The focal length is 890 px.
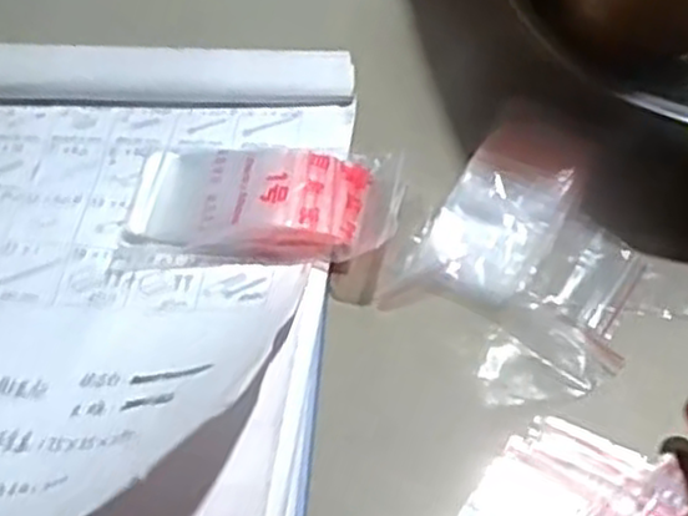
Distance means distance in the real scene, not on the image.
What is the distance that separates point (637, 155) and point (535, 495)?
224 millimetres

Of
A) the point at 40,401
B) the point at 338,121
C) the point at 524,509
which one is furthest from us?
the point at 338,121

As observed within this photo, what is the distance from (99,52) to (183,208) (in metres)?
0.130

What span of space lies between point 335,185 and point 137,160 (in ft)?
0.366

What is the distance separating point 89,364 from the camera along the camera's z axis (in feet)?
1.326

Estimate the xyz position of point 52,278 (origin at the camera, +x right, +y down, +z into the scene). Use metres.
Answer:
(-0.141, 0.010, 0.434)

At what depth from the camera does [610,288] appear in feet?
1.368

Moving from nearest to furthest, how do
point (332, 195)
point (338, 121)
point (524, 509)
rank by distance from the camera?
1. point (524, 509)
2. point (332, 195)
3. point (338, 121)

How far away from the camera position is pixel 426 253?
0.429m

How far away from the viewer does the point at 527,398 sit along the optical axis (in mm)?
387

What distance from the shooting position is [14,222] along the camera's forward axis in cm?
45.5

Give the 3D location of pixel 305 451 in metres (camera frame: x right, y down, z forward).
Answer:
(-0.016, 0.082, 0.373)

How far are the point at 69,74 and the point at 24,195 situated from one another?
0.271 ft

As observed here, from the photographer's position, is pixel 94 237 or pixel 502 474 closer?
pixel 502 474

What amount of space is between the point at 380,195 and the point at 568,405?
5.37 inches

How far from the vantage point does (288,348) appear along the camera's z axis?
399 millimetres

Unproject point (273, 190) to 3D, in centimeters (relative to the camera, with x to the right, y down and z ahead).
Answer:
(-3.4, -3.2, 43.0)

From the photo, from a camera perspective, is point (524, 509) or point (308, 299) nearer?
point (524, 509)

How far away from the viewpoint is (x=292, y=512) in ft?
1.170

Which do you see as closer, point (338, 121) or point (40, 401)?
point (40, 401)

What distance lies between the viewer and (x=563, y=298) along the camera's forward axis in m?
0.415

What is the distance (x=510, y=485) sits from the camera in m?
0.361

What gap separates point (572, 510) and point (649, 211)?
0.216 metres
